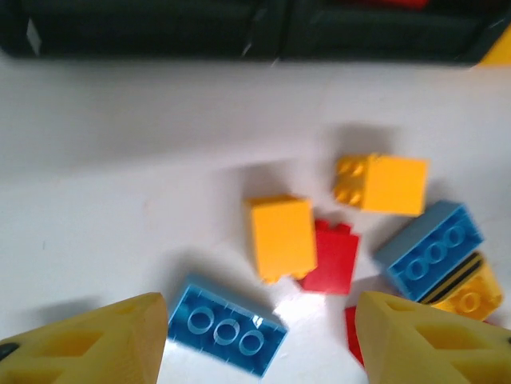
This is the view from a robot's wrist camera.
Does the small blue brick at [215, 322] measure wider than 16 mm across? yes
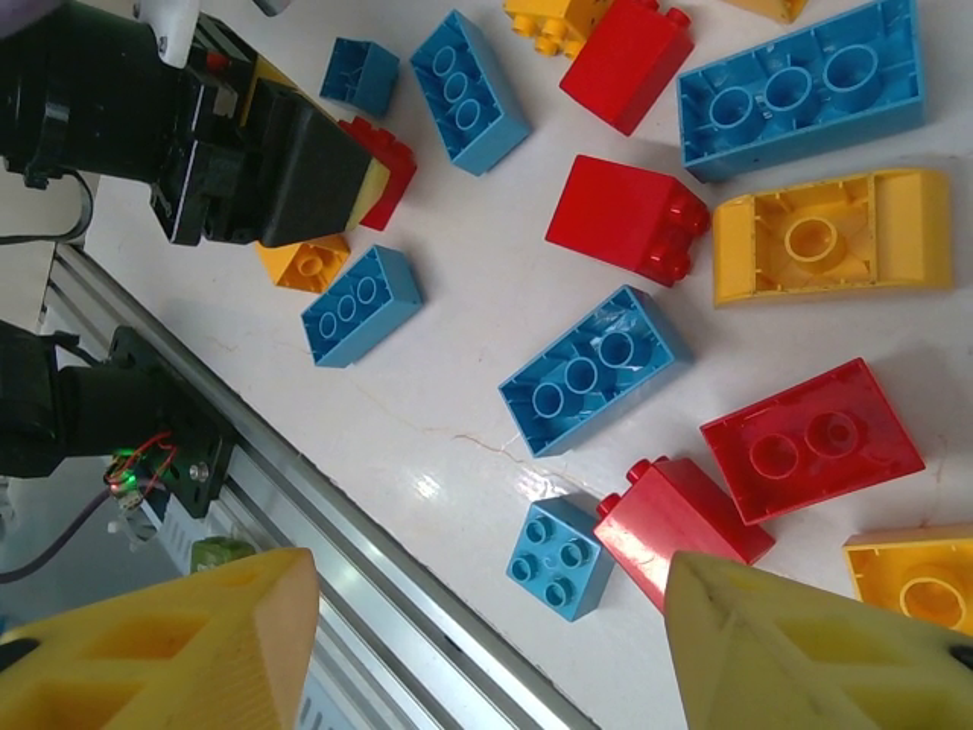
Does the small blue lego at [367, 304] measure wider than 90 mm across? no
